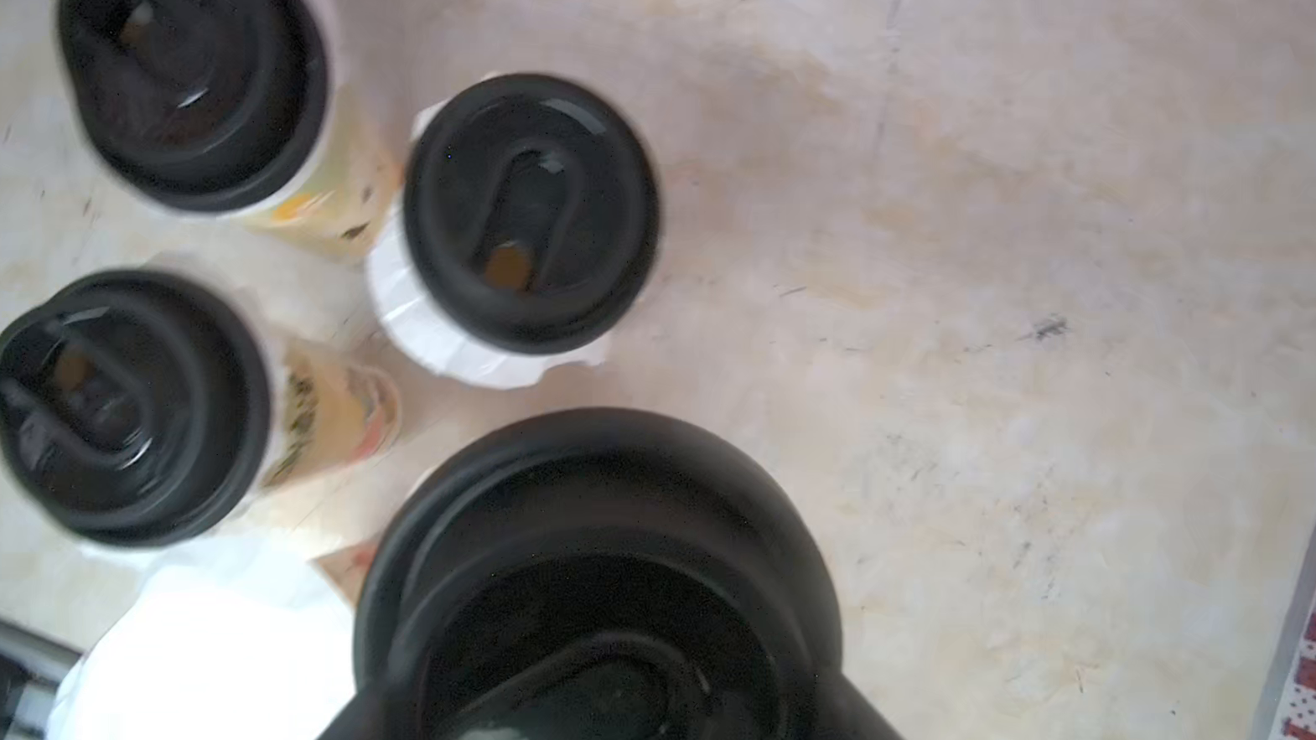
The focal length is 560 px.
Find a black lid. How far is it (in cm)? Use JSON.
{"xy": [533, 193], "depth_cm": 18.3}
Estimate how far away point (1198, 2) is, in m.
0.377
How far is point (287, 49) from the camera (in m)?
0.191
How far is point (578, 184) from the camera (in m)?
0.181
